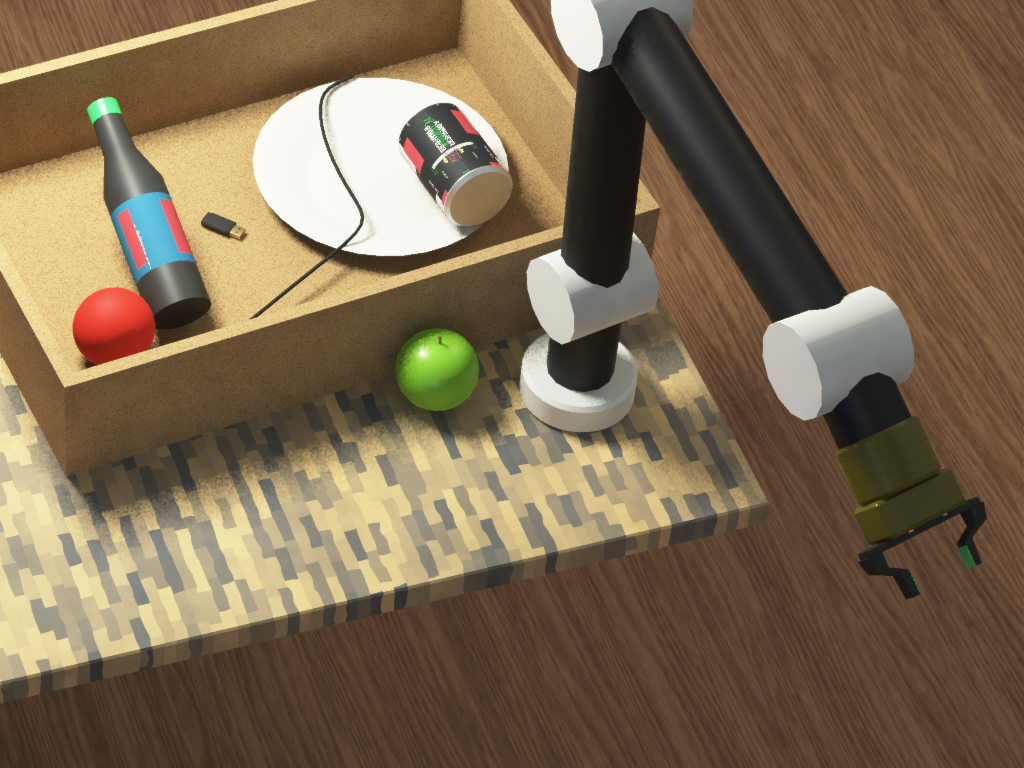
Input: What is the distance between the plate @ (362, 162) and the can @ (455, 164), measured point to point?
[1] 0.40 metres
[2] 0.24 metres
[3] 0.15 metres
Output: [3] 0.15 metres
Input: Estimate the distance between the camera and the bottle @ (147, 225).
[1] 3.14 metres
[2] 23.15 metres
[3] 6.11 metres
[4] 11.89 metres
Output: [1] 3.14 metres
Input: Along the viewing direction, how far away is the USB stick @ (222, 225)?
[1] 3.25 metres
[2] 1.80 metres
[3] 0.99 metres
Output: [1] 3.25 metres
Input: Is the camera more than 2.2 metres away from the plate @ (362, 162)?
[1] No
[2] Yes
Output: [2] Yes
Input: What distance separates the USB stick @ (222, 225) from the bottle @ (147, 225)?
[1] 0.01 metres
[2] 0.03 metres
[3] 0.13 metres
[4] 0.06 metres
Output: [3] 0.13 metres
